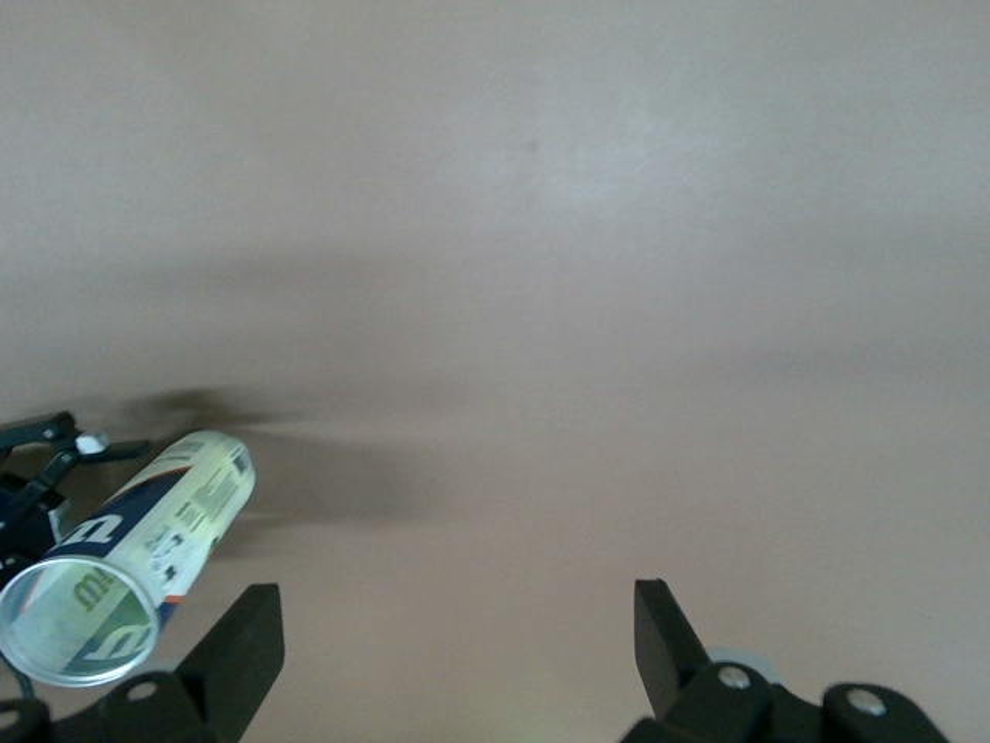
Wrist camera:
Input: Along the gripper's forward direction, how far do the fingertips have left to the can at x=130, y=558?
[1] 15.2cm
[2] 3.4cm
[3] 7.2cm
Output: 1
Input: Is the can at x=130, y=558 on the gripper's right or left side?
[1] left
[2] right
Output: 1
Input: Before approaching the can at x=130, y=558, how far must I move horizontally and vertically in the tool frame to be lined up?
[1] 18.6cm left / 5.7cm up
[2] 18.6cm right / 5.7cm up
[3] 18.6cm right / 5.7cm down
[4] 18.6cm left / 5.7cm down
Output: 4
